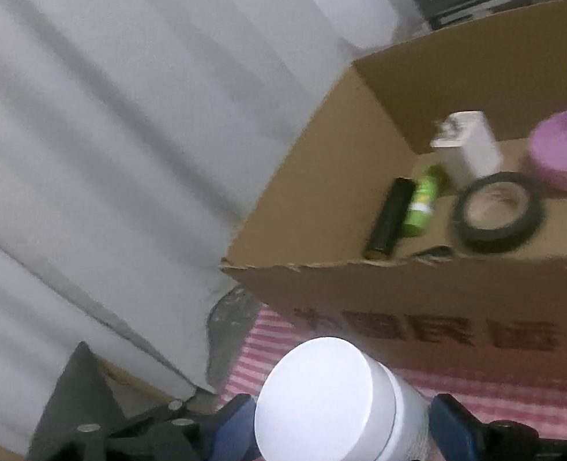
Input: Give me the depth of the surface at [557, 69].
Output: 24.4 centimeters.
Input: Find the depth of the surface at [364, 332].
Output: 22.5 centimeters.
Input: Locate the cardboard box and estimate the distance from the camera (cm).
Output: [550, 303], 12.6 centimeters
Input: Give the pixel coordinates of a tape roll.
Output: [497, 213]
